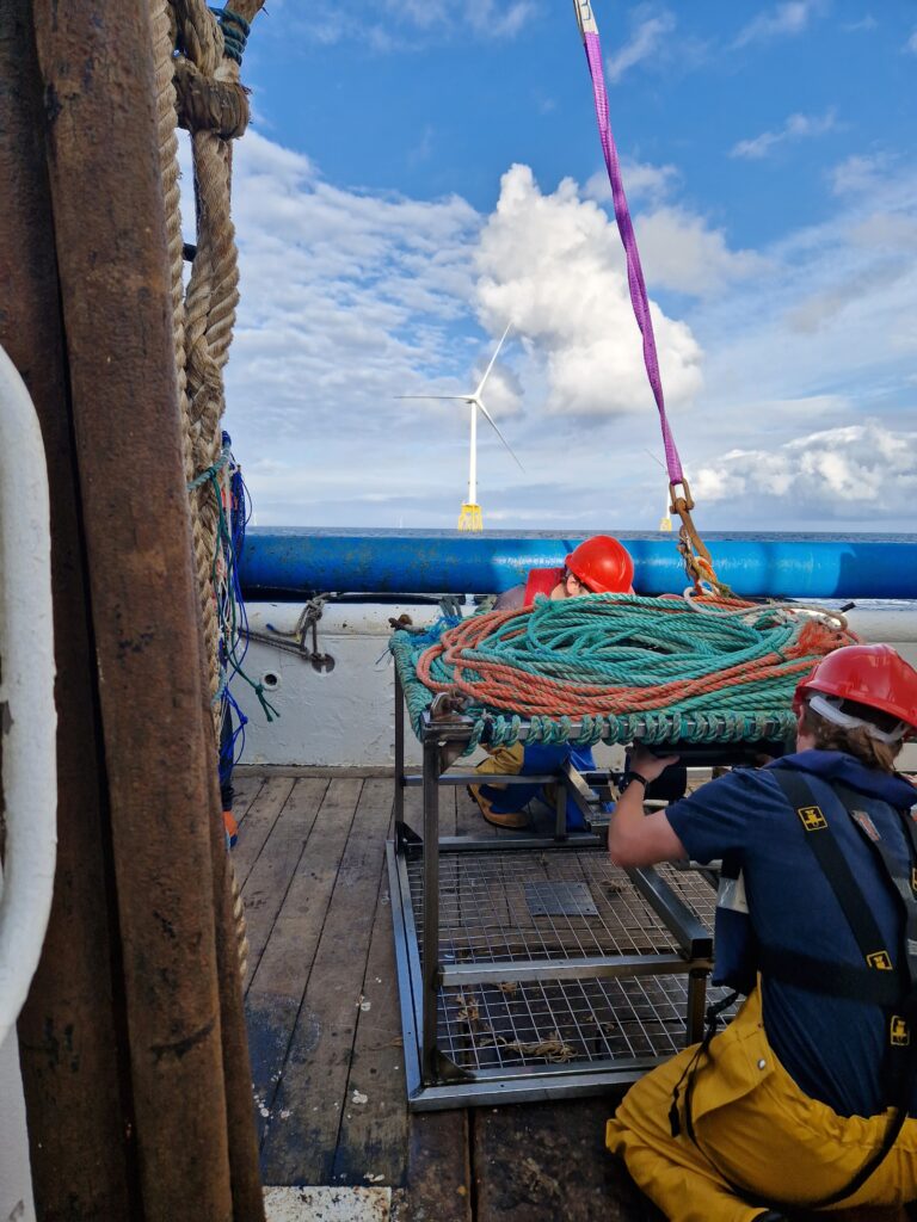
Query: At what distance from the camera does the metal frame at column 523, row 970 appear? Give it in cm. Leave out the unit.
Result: 199.4
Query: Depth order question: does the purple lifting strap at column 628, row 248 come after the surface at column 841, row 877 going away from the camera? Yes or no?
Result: yes
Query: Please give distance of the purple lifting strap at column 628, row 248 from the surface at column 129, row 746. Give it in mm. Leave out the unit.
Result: 2511
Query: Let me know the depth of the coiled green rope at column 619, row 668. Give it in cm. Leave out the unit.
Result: 207.3
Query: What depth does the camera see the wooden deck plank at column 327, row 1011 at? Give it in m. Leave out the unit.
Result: 2.224
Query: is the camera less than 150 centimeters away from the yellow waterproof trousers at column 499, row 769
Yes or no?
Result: no
